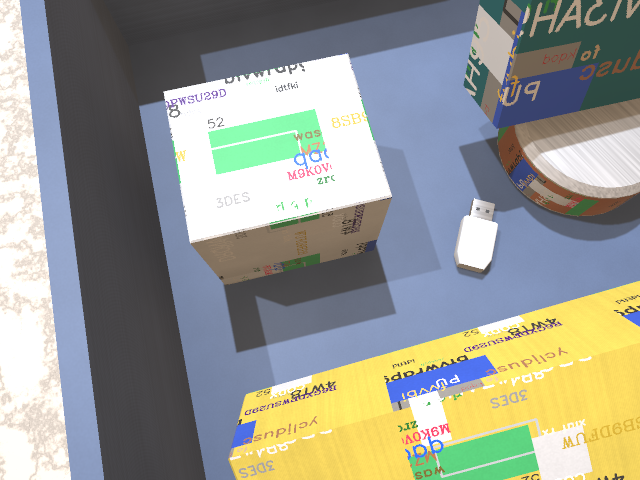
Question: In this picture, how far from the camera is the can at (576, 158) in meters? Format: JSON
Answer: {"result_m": 0.261}

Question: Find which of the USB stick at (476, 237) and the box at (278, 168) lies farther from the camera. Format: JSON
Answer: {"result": "USB stick"}

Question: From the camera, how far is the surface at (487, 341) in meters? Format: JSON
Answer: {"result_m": 0.175}

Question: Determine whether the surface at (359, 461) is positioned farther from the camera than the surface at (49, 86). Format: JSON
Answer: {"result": false}

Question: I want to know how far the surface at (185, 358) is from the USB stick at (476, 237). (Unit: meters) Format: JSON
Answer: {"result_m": 0.166}

